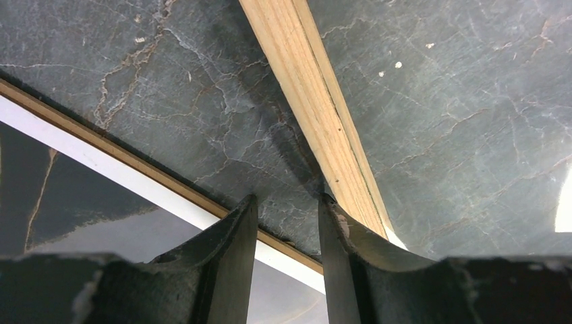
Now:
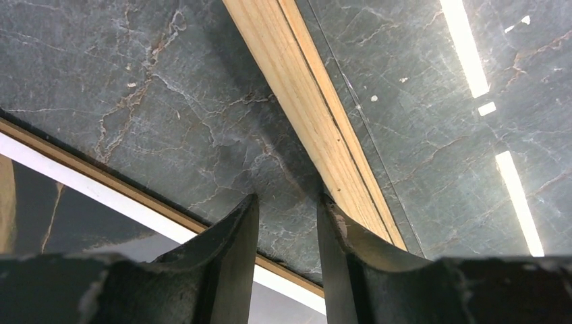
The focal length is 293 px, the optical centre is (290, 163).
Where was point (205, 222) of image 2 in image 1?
[212, 197]
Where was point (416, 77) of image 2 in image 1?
[443, 43]
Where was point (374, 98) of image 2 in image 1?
[398, 64]
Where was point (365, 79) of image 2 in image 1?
[390, 43]
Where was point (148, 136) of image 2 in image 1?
[154, 100]
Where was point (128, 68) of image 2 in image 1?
[137, 20]
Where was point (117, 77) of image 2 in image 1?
[123, 30]
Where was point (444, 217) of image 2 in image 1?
[458, 196]
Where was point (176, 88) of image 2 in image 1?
[189, 46]
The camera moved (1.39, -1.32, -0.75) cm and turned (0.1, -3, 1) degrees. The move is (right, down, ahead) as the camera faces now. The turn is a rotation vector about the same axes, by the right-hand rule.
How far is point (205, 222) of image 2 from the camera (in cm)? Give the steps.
Match in image 1: (212, 197)
Lens distortion: small
With the camera's turn undone = (212, 197) rotated by (-0.1, 3, -1) degrees = (229, 198)
Disparity in x = 229 − 205 = 24 px
Pixels from centre = 229 − 290 = -61 px
Depth = (focal length × move right − pixels from centre × move ahead) / disparity = (293 × 1.39 − (-61) × (-0.75)) / 24 = (407.27 − 45.75) / 24 = 361.52 / 24 = 15.1 cm
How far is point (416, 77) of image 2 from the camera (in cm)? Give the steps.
Match in image 1: (443, 43)
Lens distortion: small
With the camera's turn undone = (443, 43) rotated by (-0.1, 3, -1) degrees = (461, 37)
Disparity in x = 461 − 416 = 45 px
Pixels from centre = 461 − 290 = 171 px
Depth = (focal length × move right − pixels from centre × move ahead) / disparity = (293 × 1.39 − 171 × (-0.75)) / 45 = (407.27 − (-128.25)) / 45 = 535.52 / 45 = 11.9 cm
